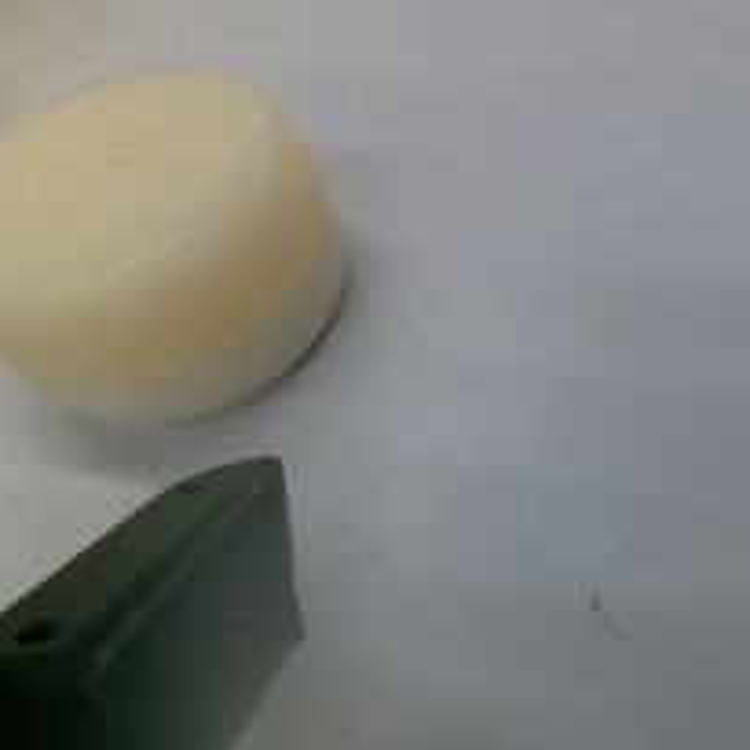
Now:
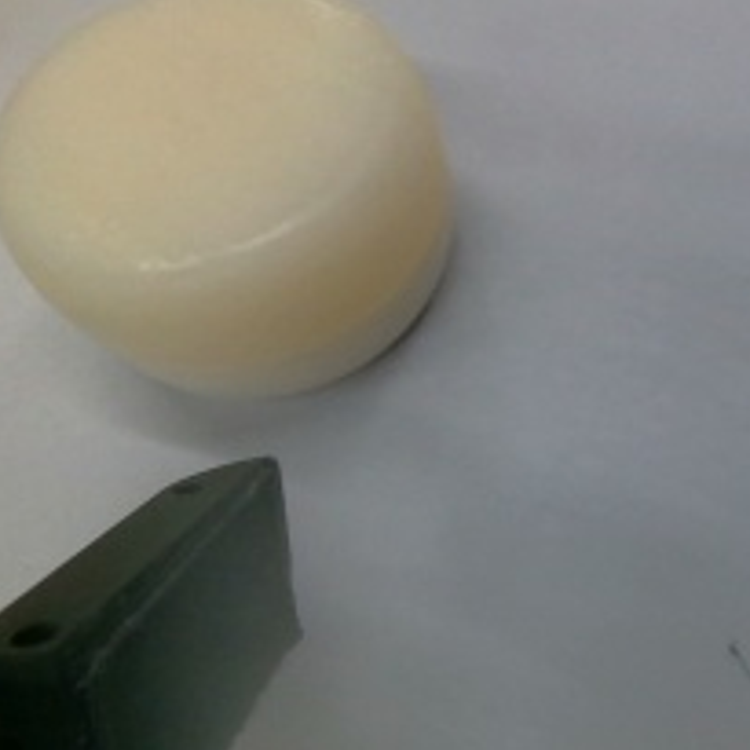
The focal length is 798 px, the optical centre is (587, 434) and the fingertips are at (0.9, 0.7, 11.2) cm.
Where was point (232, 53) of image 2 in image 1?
[135, 122]
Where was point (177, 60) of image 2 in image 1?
[89, 133]
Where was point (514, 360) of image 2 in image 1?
[401, 373]
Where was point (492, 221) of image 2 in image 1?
[381, 263]
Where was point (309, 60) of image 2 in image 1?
[198, 120]
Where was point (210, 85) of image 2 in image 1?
[115, 147]
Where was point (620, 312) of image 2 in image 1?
[500, 325]
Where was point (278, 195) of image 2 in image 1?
[165, 220]
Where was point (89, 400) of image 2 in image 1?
[17, 443]
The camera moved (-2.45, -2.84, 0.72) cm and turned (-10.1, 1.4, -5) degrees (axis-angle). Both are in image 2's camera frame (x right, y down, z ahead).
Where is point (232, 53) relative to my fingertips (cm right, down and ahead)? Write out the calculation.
In image 1: (135, 122)
Lens distortion: small
Corrected for the turn = (135, 122) rotated by (10.1, -1.4, 5) degrees = (102, -106)
Parallax in y = -106 - 53 = -159 px
Pixels from centre = -106 - 434 = -540 px
Depth = (focal length * move down - pixels from centre * move ahead) / parallax = (798 * (-2.84) - (-540) * 0.72) / (-159) = (-2266.32 - (-388.8)) / (-159) = -1877.52 / (-159) = 11.8 cm
Right of the camera = (x - centre x) * depth / focal length = (232 - 587) * 11.8 / 798 = -5.2 cm
Down from the camera = (y - centre y) * depth / focal length = (53 - 434) * 11.8 / 798 = -5.6 cm
From the fingertips = (right, down, depth) - fingertips = (-5.2, -5.6, 11.8) - (0.9, 0.7, 11.2) = (-6.1, -6.3, 0.6) cm
Is that point where the fingertips would close? no
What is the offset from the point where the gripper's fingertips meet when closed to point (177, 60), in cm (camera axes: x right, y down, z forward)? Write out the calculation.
In image 1: (89, 133)
Lens distortion: small
Corrected for the turn = (89, 133) rotated by (10.1, -1.4, 5) degrees = (50, -98)
Parallax in y = -98 - 60 = -158 px
Pixels from centre = -98 - 434 = -532 px
Depth = (focal length * move down - pixels from centre * move ahead) / parallax = (798 * (-2.84) - (-532) * 0.72) / (-158) = (-2266.32 - (-383.04)) / (-158) = -1883.28 / (-158) = 11.9 cm
Right of the camera = (x - centre x) * depth / focal length = (177 - 587) * 11.9 / 798 = -6.1 cm
Down from the camera = (y - centre y) * depth / focal length = (60 - 434) * 11.9 / 798 = -5.6 cm
From the fingertips = (right, down, depth) - fingertips = (-6.1, -5.6, 11.9) - (0.9, 0.7, 11.2) = (-7.0, -6.3, 0.7) cm
Is that point where the fingertips would close? no
